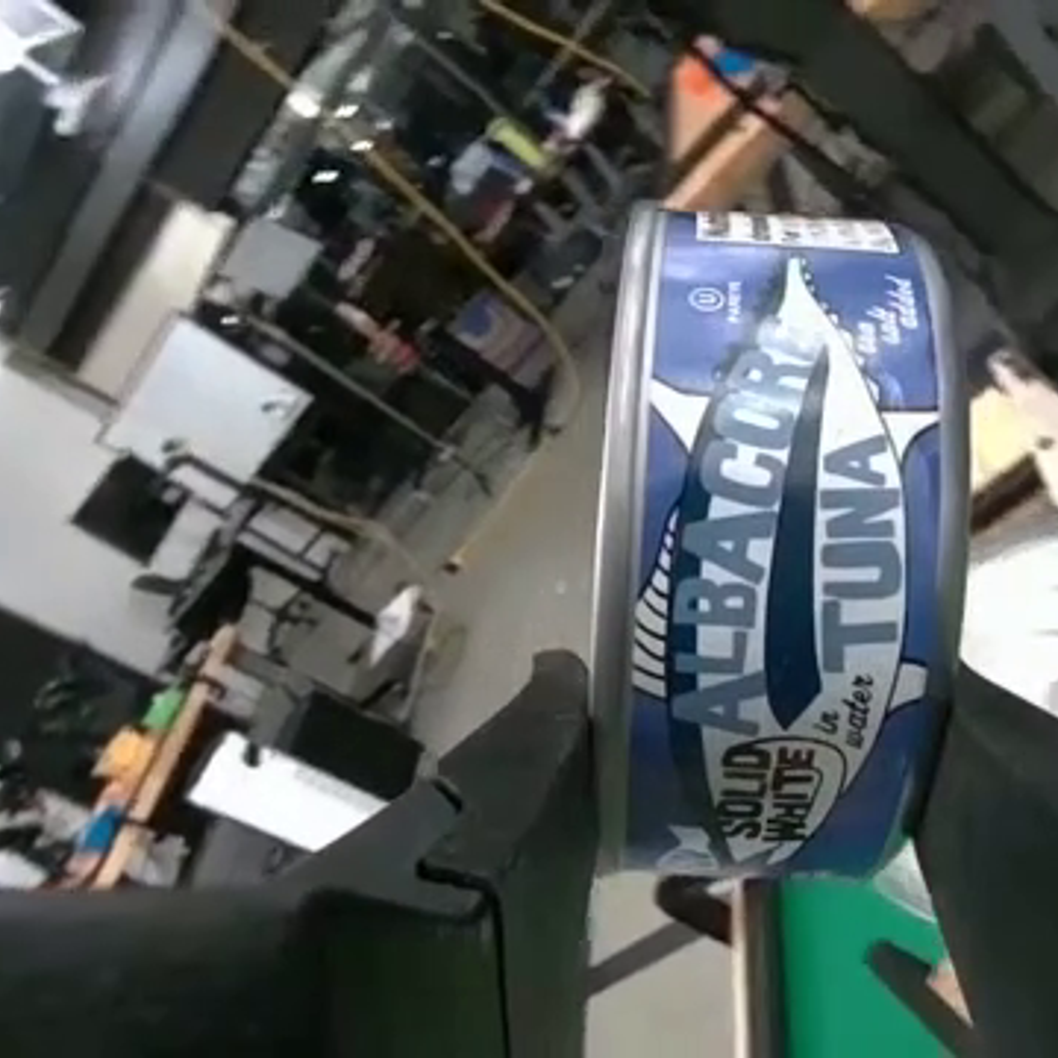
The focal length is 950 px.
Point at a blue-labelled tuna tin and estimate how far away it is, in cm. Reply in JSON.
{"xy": [783, 504], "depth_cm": 8.5}
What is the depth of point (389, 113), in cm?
421.8
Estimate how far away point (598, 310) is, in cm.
487.6
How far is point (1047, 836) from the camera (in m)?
0.069
